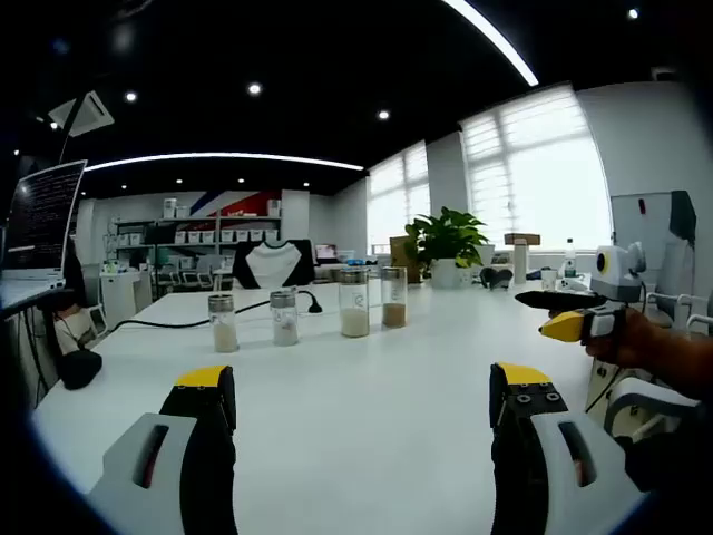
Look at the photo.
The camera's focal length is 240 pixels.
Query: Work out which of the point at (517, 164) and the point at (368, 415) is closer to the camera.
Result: point at (368, 415)
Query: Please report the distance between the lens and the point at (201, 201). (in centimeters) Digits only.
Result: 420
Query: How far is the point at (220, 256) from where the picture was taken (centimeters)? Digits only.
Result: 390
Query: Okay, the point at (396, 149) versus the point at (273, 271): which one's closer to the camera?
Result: point at (273, 271)
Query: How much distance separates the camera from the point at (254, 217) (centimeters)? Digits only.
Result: 451
